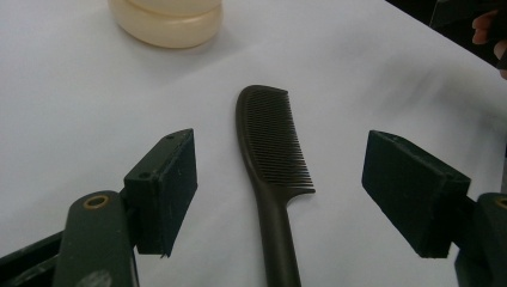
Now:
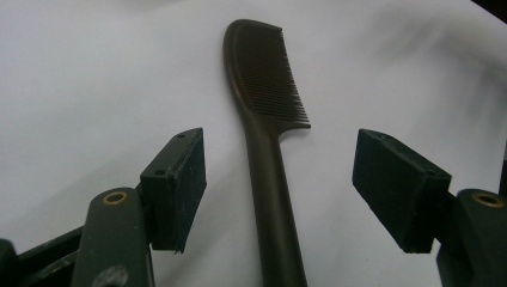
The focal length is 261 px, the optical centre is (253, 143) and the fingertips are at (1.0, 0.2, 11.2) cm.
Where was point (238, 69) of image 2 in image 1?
[249, 137]
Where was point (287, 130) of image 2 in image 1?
[294, 197]
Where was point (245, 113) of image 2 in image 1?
[257, 183]
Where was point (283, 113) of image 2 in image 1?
[290, 179]
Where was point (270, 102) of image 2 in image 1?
[278, 169]
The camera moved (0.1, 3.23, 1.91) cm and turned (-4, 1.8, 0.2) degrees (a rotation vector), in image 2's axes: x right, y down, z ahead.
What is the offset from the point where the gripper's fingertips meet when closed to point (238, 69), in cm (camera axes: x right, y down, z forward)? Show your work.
Same point in image 1: (249, 137)
Lens distortion: small
Corrected for the turn = (249, 137) rotated by (4, -1.8, -0.2) degrees = (241, 119)
Parallax in y = 119 - 69 = 50 px
Pixels from centre = 119 - 143 = -24 px
Depth = (focal length * move down - pixels from centre * move ahead) / parallax = (261 * 3.23 - (-24) * 1.91) / 50 = (843.03 - (-45.84)) / 50 = 888.87 / 50 = 17.8 cm
Right of the camera = (x - centre x) * depth / focal length = (238 - 253) * 17.8 / 261 = -1.0 cm
Down from the camera = (y - centre y) * depth / focal length = (69 - 143) * 17.8 / 261 = -5.0 cm
From the fingertips = (right, down, depth) - fingertips = (-1.0, -5.0, 17.8) - (1.0, 0.2, 11.2) = (-2.0, -5.2, 6.6) cm
Between the fingers? no
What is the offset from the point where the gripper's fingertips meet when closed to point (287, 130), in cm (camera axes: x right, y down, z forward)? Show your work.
Same point in image 1: (294, 197)
Lens distortion: small
Corrected for the turn = (294, 197) rotated by (4, -1.8, -0.2) degrees = (285, 178)
Parallax in y = 178 - 130 = 48 px
Pixels from centre = 178 - 143 = 35 px
Depth = (focal length * move down - pixels from centre * move ahead) / parallax = (261 * 3.23 - 35 * 1.91) / 48 = (843.03 - 66.85) / 48 = 776.18 / 48 = 16.2 cm
Right of the camera = (x - centre x) * depth / focal length = (287 - 253) * 16.2 / 261 = 2.1 cm
Down from the camera = (y - centre y) * depth / focal length = (130 - 143) * 16.2 / 261 = -0.8 cm
From the fingertips = (right, down, depth) - fingertips = (2.1, -0.8, 16.2) - (1.0, 0.2, 11.2) = (1.1, -1.0, 5.0) cm
Between the fingers? no
